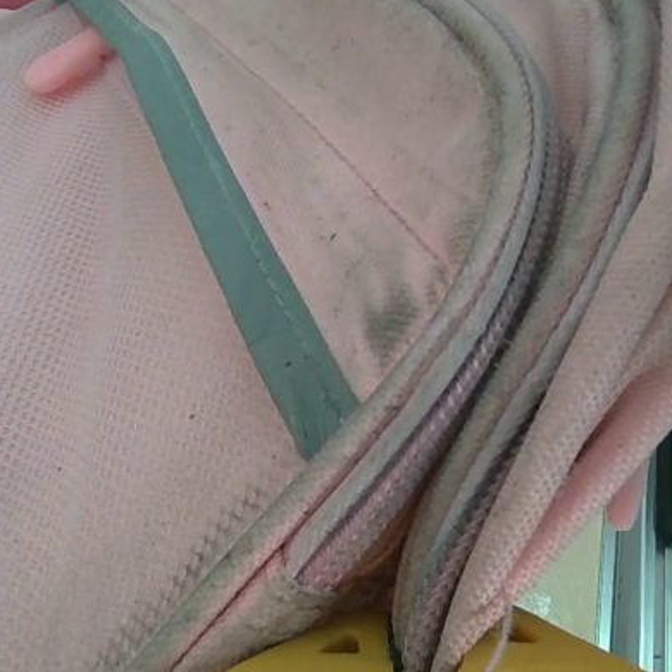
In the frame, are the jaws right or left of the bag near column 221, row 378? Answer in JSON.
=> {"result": "right"}
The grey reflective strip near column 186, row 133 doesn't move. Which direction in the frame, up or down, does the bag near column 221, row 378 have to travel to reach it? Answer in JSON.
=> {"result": "up"}
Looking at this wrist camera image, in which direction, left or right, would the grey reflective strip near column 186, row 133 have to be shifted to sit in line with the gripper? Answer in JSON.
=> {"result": "right"}
